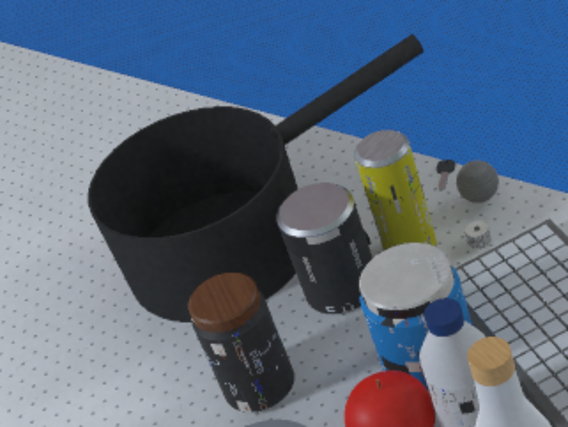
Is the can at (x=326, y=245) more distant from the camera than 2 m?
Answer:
No
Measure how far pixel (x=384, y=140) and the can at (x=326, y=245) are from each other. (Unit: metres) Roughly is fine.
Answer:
0.1 m
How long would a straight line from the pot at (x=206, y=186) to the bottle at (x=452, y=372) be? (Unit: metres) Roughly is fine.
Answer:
0.5 m
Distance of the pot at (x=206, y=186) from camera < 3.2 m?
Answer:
Yes
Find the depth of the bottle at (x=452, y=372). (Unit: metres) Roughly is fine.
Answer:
1.1 m
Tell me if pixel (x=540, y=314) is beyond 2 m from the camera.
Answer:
No
